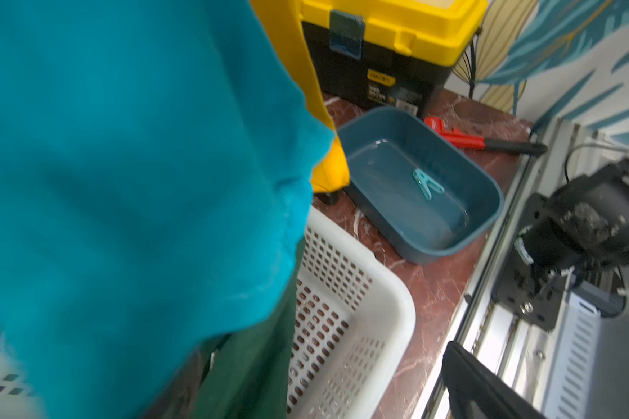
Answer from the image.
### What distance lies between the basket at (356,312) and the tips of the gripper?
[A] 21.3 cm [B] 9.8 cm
[A]

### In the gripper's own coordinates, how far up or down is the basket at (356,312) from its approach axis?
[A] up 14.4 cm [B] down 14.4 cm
[B]

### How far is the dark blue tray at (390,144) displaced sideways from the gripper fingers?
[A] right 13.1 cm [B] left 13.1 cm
[A]

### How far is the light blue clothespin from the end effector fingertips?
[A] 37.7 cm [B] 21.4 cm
[A]

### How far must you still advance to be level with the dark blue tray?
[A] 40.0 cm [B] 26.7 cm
[A]

